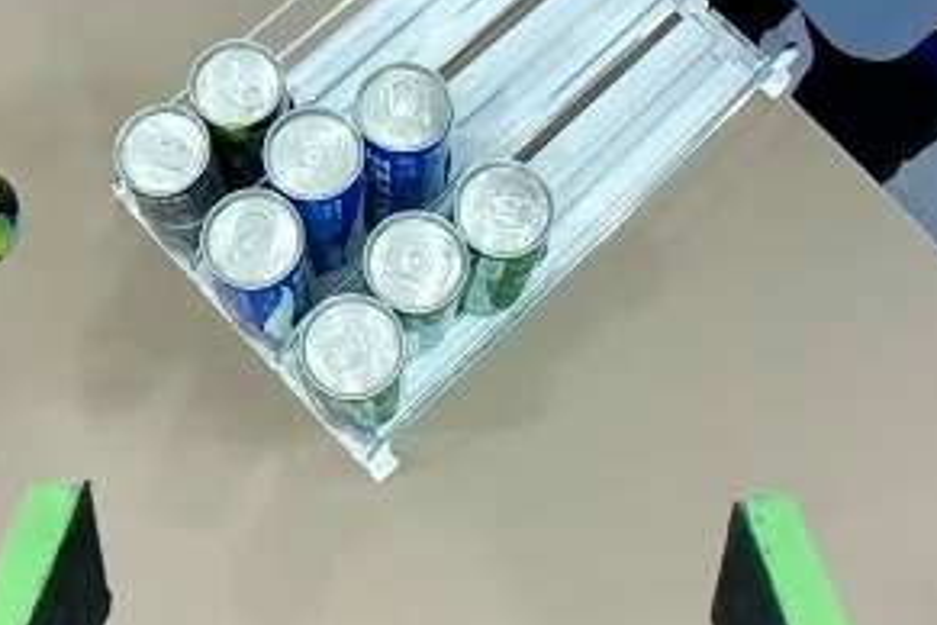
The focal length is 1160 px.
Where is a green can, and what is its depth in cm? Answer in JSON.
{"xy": [503, 198], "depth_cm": 58.1}
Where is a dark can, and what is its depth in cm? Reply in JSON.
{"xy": [404, 101], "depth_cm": 59.7}
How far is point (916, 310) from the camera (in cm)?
70.2
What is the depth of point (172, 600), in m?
0.649
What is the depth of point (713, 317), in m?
0.702
